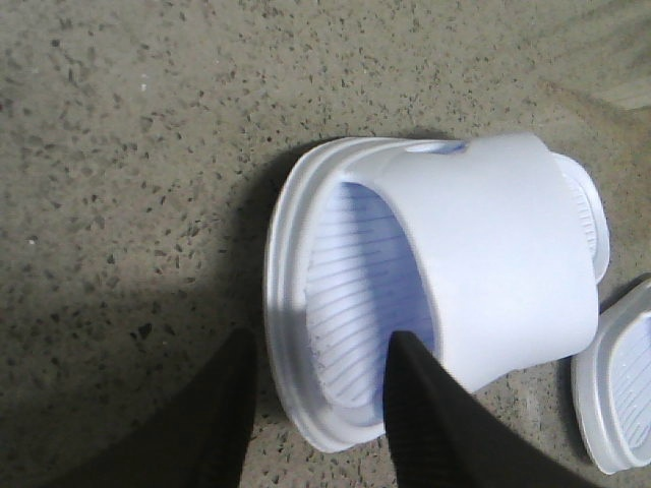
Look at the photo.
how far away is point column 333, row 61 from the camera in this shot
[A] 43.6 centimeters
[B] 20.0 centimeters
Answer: B
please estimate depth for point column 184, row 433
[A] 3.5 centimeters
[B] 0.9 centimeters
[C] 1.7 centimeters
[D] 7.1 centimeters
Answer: D
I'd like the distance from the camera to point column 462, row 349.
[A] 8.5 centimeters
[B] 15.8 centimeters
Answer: B
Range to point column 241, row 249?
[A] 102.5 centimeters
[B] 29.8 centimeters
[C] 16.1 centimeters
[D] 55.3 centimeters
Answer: C
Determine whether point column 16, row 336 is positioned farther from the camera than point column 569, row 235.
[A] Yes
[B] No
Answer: B
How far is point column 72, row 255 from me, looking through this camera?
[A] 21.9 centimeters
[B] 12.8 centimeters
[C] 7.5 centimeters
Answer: B
